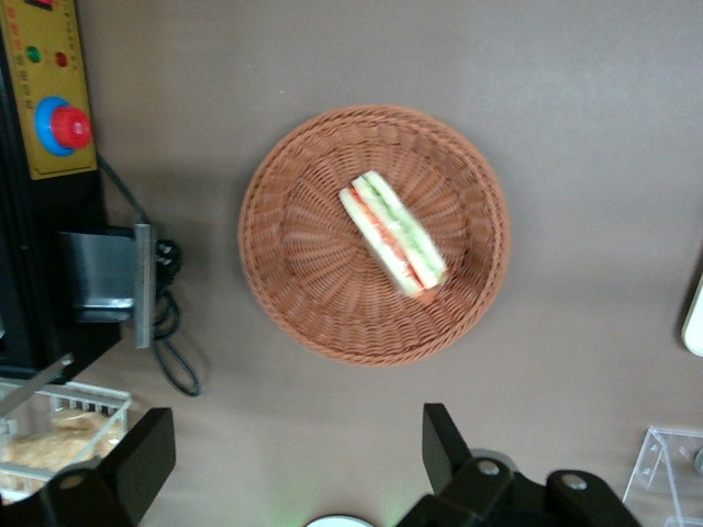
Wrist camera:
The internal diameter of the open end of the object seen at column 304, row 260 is 275 mm.
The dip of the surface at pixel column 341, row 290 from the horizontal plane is 2 degrees.
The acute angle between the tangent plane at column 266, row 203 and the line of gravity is 29 degrees.
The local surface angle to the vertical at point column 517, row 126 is 90 degrees.
